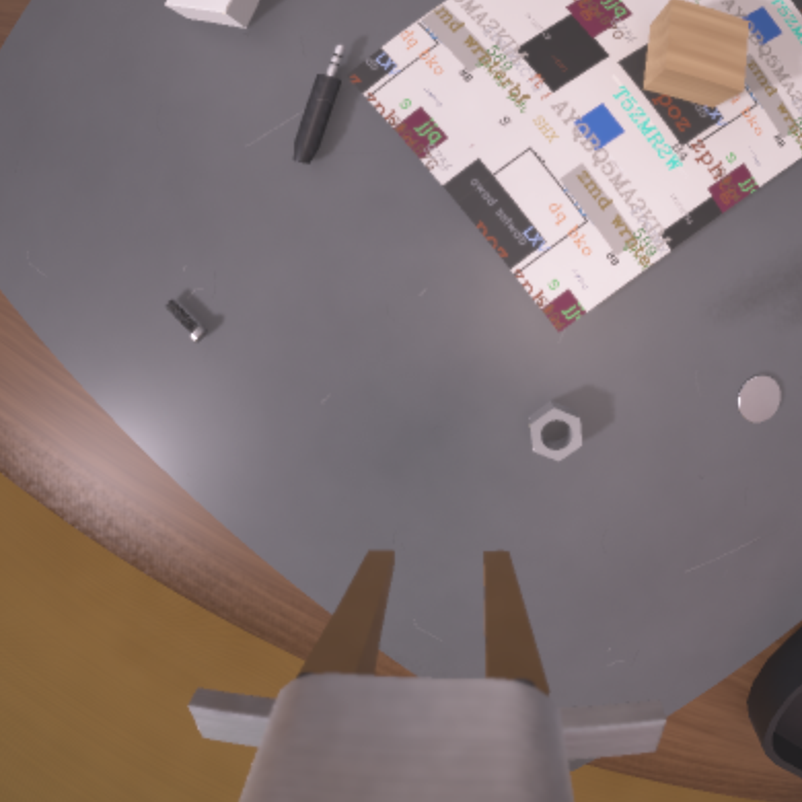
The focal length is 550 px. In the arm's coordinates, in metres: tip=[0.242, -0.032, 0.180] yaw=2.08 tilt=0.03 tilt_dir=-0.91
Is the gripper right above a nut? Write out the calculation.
Nut: pixel (556, 445)
Where the gripper would land: (457, 444)
Gap right in the picture ≈ 0.040 m
Gap up in the picture ≈ 0.002 m
Picture right, in the arm's axes = (cos(yaw), sin(yaw)) = (cos(2.08), sin(2.08)) = (-0.487, 0.873)
Picture up, in the arm's axes = (-sin(yaw), cos(yaw)) = (-0.873, -0.487)
Move = gap right * picture right + gap up * picture up = 0.040 * (-0.487, 0.873) + 0.002 * (-0.873, -0.487) = (-0.021, 0.034) m
Goal = tip + move = (0.242, -0.032) + (-0.021, 0.034) = (0.221, 0.002) m
Distance to move = sqrt((-0.021)^2 + 0.034^2) = 0.040 m
Lined up (within 0.02 m)? 0.040 >= 0.02, so no
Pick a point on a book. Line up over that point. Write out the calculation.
Book: pixel (580, 110)
Where the gripper would land: (457, 444)
Gap right in the picture ≈ 0.043 m
Gap up in the picture ≈ 0.129 m
Picture right, in the arm's axes = (cos(yaw), sin(yaw)) = (cos(2.08), sin(2.08)) = (-0.487, 0.873)
Picture up, in the arm's axes = (-sin(yaw), cos(yaw)) = (-0.873, -0.487)
Move = gap right * picture right + gap up * picture up = 0.043 * (-0.487, 0.873) + 0.129 * (-0.873, -0.487) = (-0.134, -0.025) m
Goal = tip + move = (0.242, -0.032) + (-0.134, -0.025) = (0.108, -0.057) m
Distance to move = sqrt((-0.134)^2 + (-0.025)^2) = 0.136 m
Already lined up (within 0.02 m)? 0.136 >= 0.02, so no
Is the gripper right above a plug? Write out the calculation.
Plug: pixel (317, 112)
Where the gripper would land: (457, 444)
Gap right in the picture ≈ -0.049 m
Gap up in the picture ≈ 0.132 m
Picture right, in the arm's axes = (cos(yaw), sin(yaw)) = (cos(2.08), sin(2.08)) = (-0.487, 0.873)
Picture up, in the arm's axes = (-sin(yaw), cos(yaw)) = (-0.873, -0.487)
Move = gap right * picture right + gap up * picture up = -0.049 * (-0.487, 0.873) + 0.132 * (-0.873, -0.487) = (-0.091, -0.107) m
Goal = tip + move = (0.242, -0.032) + (-0.091, -0.107) = (0.151, -0.139) m
Distance to move = sqrt((-0.091)^2 + (-0.107)^2) = 0.140 m
Lined up (within 0.02 m)? 0.140 >= 0.02, so no
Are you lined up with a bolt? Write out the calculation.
Bolt: pixel (186, 321)
Where the gripper would land: (457, 444)
Gap right in the picture ≈ -0.112 m
Gap up in the picture ≈ 0.054 m
Picture right, in the arm's axes = (cos(yaw), sin(yaw)) = (cos(2.08), sin(2.08)) = (-0.487, 0.873)
Picture up, in the arm's axes = (-sin(yaw), cos(yaw)) = (-0.873, -0.487)
Move = gap right * picture right + gap up * picture up = -0.112 * (-0.487, 0.873) + 0.054 * (-0.873, -0.487) = (0.007, -0.124) m
Goal = tip + move = (0.242, -0.032) + (0.007, -0.124) = (0.249, -0.156) m
Distance to move = sqrt(0.007^2 + (-0.124)^2) = 0.124 m
Lined up (within 0.02 m)? 0.124 >= 0.02, so no
